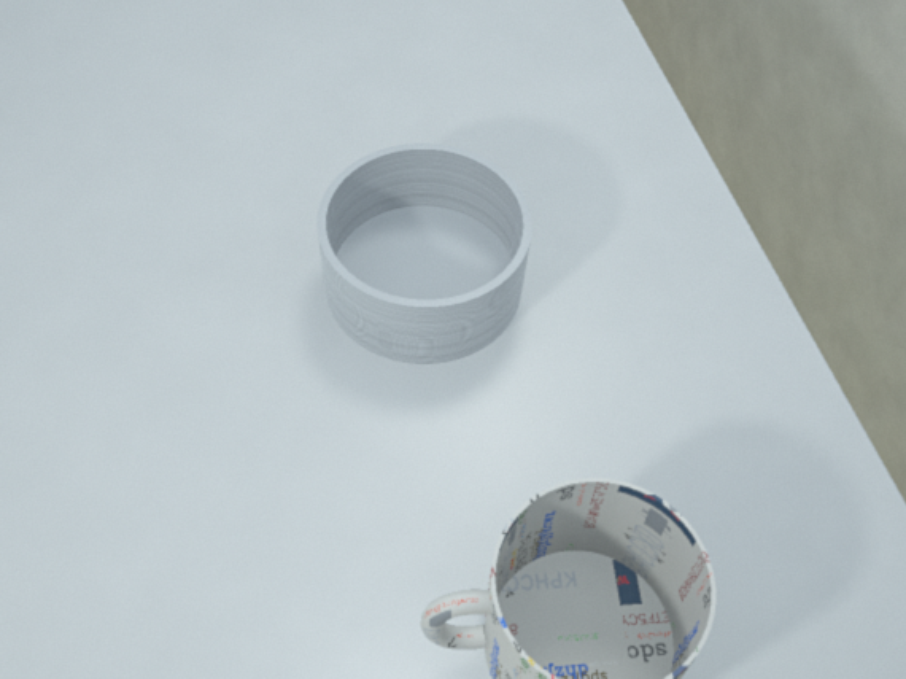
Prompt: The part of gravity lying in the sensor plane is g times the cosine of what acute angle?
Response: About 56 degrees.

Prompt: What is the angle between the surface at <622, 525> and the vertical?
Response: About 1 degree.

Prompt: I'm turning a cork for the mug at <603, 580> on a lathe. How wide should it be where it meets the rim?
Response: About 0.09 meters.

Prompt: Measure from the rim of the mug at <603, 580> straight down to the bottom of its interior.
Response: About 0.07 meters.

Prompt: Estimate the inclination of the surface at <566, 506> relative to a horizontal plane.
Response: About 89 degrees.

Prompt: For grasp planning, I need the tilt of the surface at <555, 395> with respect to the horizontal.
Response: About 0 degrees.

